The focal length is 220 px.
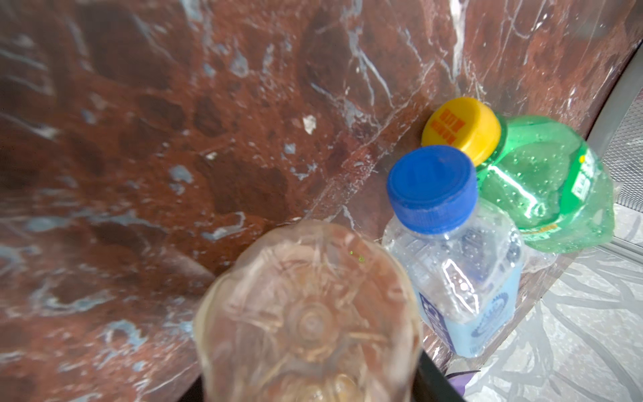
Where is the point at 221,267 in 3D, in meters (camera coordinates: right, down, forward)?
(-0.041, 0.026, 0.093)

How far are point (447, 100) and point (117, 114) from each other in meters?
0.138

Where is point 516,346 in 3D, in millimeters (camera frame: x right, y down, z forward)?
(526, 368, 604)

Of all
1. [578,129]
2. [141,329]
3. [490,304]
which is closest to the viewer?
[141,329]

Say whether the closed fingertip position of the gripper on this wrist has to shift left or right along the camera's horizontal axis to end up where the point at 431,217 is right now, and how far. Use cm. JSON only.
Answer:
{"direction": "right", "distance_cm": 4.1}

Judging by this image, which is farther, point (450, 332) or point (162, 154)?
point (450, 332)

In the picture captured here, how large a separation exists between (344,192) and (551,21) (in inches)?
6.41

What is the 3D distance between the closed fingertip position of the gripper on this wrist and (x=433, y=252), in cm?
5.7

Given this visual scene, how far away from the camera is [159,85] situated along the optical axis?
0.062 metres

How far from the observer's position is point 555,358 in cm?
56.1

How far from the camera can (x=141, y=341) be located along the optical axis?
0.089 m

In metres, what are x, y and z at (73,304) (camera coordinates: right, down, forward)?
(-0.080, 0.031, 0.073)

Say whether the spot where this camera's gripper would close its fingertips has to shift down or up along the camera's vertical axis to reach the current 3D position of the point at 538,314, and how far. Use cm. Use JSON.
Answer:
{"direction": "down", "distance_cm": 24.3}

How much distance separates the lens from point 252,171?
0.084 m

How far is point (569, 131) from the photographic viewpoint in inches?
4.35

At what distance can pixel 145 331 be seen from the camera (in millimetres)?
88

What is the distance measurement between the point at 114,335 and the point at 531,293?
27.49 inches

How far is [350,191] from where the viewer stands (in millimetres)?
112

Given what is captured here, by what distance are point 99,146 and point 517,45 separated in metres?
0.199

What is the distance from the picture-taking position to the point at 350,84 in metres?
0.089

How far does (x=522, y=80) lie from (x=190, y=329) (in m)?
0.231

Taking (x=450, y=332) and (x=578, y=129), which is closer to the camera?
(x=450, y=332)

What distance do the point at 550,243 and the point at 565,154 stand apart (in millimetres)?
65

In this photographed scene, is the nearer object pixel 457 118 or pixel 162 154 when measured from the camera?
pixel 162 154

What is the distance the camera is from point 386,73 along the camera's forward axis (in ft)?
0.311

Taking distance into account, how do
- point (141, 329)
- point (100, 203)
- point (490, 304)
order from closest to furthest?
point (100, 203) < point (141, 329) < point (490, 304)

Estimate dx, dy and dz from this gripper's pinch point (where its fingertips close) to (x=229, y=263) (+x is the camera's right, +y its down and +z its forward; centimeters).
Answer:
(-3.7, -2.6, 0.0)
